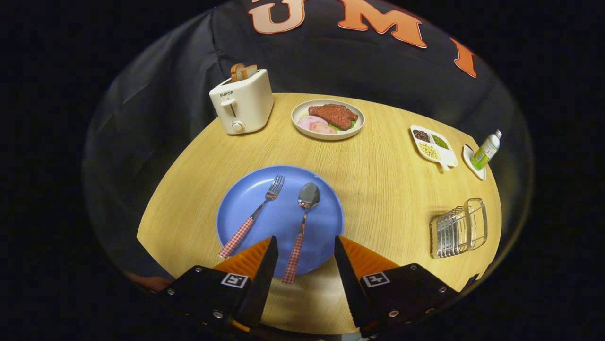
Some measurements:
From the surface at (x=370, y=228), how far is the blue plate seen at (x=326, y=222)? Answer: 0.076m
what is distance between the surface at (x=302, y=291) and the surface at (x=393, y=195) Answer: 0.249m
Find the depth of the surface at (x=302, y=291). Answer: 0.173m
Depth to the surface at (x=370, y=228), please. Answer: 0.228m
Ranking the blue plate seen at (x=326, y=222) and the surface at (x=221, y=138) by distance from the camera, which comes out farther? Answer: the surface at (x=221, y=138)
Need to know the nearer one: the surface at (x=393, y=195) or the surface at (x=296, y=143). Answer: the surface at (x=393, y=195)
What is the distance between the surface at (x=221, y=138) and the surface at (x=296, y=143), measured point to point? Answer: 0.224m
